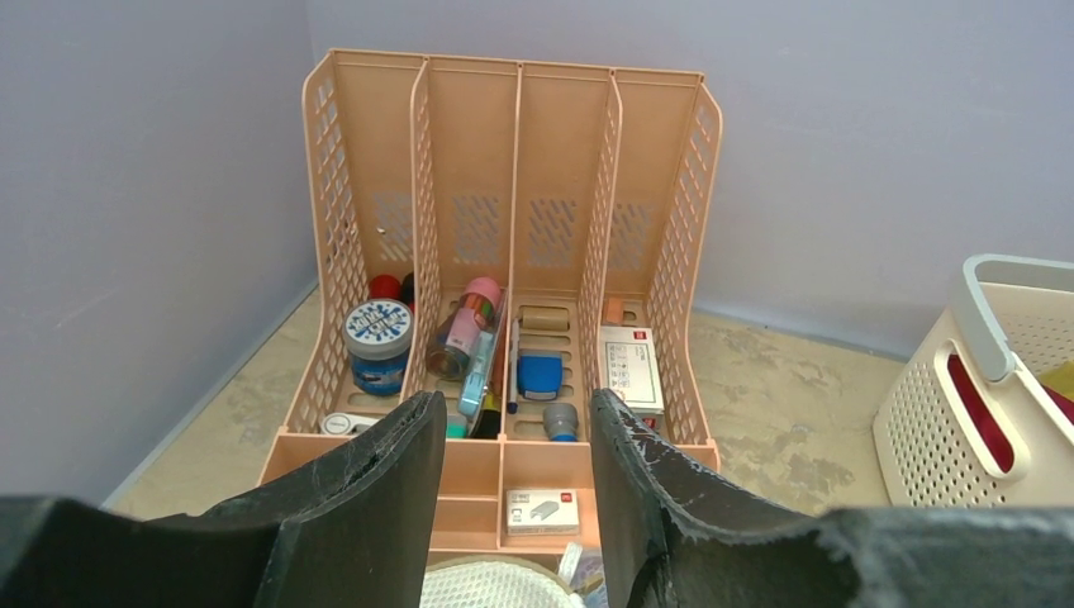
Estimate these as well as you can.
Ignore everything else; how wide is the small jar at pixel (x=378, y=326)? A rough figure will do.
A grasp on the small jar at pixel (x=378, y=326) requires a jaw opening of about 5 cm.
